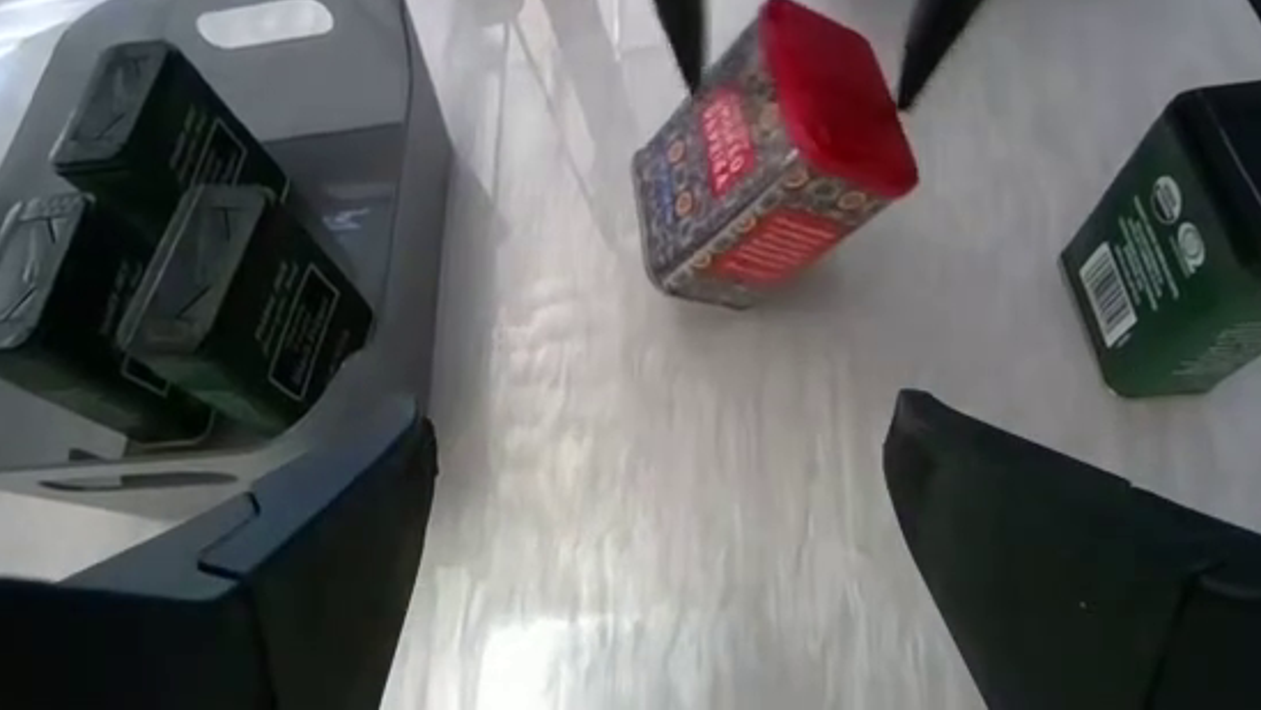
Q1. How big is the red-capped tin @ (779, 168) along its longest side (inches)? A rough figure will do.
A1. approximately 4in

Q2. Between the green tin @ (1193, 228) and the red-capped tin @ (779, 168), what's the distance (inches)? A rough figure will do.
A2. approximately 4in

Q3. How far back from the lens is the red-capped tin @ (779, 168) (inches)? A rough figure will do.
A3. approximately 8in

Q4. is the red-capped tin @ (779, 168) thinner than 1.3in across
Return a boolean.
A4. false

